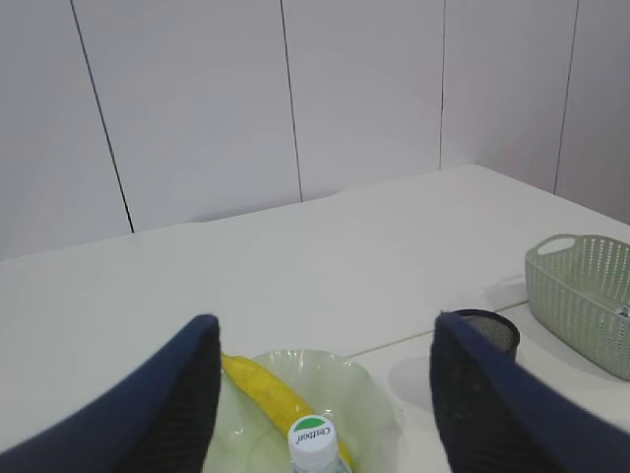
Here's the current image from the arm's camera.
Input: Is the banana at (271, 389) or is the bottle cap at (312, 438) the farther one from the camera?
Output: the banana
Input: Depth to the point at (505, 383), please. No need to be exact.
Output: ~0.09 m
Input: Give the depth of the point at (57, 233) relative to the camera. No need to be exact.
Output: ~1.03 m
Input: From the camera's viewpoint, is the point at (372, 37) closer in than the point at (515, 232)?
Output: no
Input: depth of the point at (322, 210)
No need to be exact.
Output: ~1.10 m
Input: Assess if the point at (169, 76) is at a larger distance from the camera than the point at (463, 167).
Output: no
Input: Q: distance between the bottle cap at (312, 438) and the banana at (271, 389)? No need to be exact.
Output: ~0.23 m
